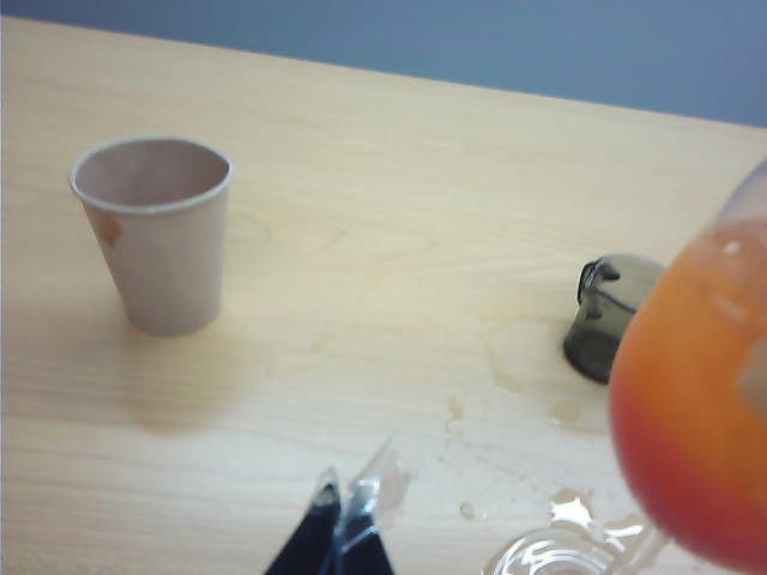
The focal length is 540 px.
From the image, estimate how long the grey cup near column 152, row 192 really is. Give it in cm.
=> 10.6
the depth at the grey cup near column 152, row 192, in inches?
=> 12.2
